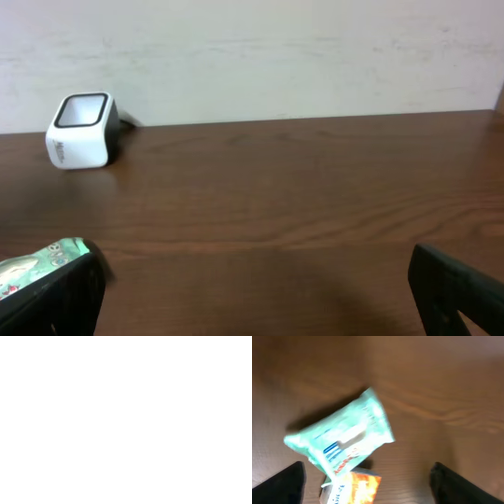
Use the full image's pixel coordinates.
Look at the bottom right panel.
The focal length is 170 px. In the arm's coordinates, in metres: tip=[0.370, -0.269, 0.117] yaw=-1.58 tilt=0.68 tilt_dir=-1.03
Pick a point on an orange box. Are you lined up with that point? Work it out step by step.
Orange box: pixel (355, 486)
Where the gripper would land if it went straight down: (313, 434)
Gap right in the image ≈ 0.050 m
Gap up in the image ≈ -0.073 m
Image right, in the arm's axes = (cos(yaw), sin(yaw)) = (cos(-1.58), sin(-1.58)) = (-0.009, -1.000)
Image up, in the arm's axes = (-sin(yaw), cos(yaw)) = (1.000, -0.009)
Move = gap right × image right + gap up × image up = 0.050 × (-0.009, -1.000) + (-0.073) × (1.000, -0.009) = (-0.073, -0.049) m
Goal = tip + move = (0.370, -0.269) + (-0.073, -0.049) = (0.297, -0.318) m
Distance to move = √((-0.073)² + (-0.049)²) = 0.088 m
Lined up (within 0.02 m)? 0.088 ≥ 0.02, so no
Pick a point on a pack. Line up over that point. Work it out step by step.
Pack: pixel (342, 437)
Where the gripper would land if it went straight down: (313, 434)
Gap right in the image ≈ 0.033 m
Gap up in the image ≈ -0.007 m
Image right, in the arm's axes = (cos(yaw), sin(yaw)) = (cos(-1.58), sin(-1.58)) = (-0.009, -1.000)
Image up, in the arm's axes = (-sin(yaw), cos(yaw)) = (1.000, -0.009)
Move = gap right × image right + gap up × image up = 0.033 × (-0.009, -1.000) + (-0.007) × (1.000, -0.009) = (-0.007, -0.033) m
Goal = tip + move = (0.370, -0.269) + (-0.007, -0.033) = (0.363, -0.302) m
Distance to move = √((-0.007)² + (-0.033)²) = 0.034 m
Lined up to begin with (within 0.02 m)? 0.034 ≥ 0.02, so no
